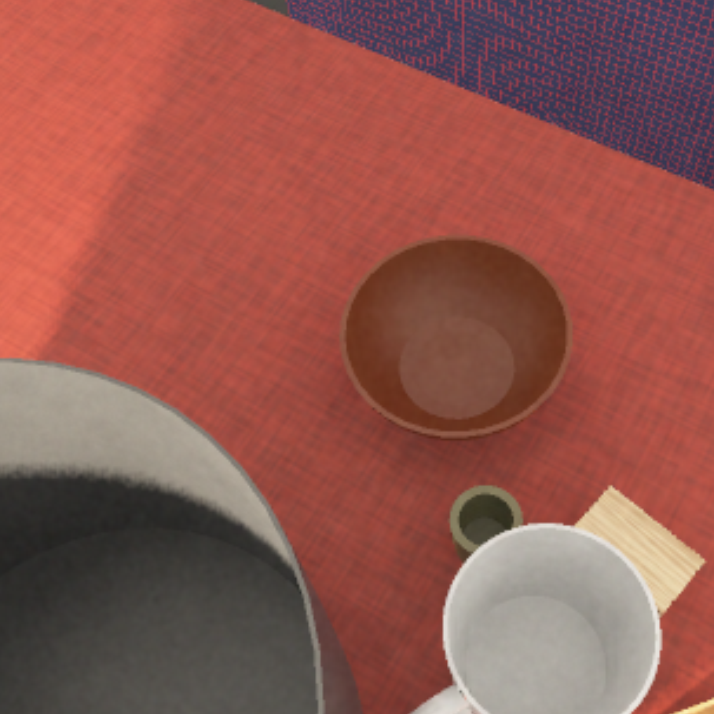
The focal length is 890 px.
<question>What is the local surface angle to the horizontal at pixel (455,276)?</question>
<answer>~57 degrees.</answer>
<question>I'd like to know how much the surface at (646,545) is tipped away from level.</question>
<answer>~0 degrees.</answer>
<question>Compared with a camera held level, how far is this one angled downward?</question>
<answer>~61 degrees.</answer>
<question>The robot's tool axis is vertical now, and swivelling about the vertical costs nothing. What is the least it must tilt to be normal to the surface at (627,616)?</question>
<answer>~86 degrees.</answer>
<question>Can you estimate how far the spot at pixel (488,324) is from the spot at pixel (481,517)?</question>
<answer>~12cm.</answer>
